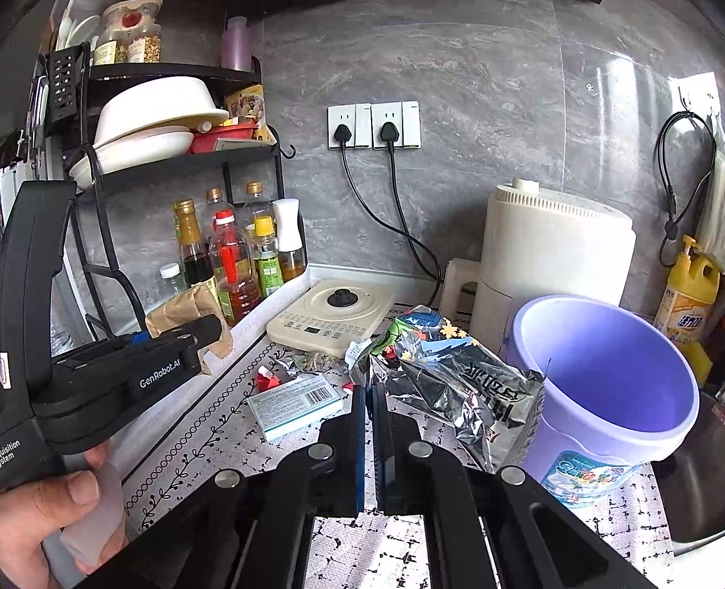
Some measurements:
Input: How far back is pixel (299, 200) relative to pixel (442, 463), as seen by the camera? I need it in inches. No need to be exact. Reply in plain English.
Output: The depth of pixel (299, 200) exceeds that of pixel (442, 463) by 22 inches.
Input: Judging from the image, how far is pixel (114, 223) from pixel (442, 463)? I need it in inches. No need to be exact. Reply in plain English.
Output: The distance of pixel (114, 223) from pixel (442, 463) is about 23 inches.
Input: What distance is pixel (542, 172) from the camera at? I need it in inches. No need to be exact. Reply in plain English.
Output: The distance from the camera to pixel (542, 172) comes out to 17 inches.
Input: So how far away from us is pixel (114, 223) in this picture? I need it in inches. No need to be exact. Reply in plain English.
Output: The camera depth at pixel (114, 223) is 15 inches.
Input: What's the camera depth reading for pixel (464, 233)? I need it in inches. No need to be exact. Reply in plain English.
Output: From where the picture was taken, pixel (464, 233) is about 21 inches away.
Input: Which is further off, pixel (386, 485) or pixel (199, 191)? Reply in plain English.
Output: Of pixel (386, 485) and pixel (199, 191), the one with the larger depth is pixel (199, 191).
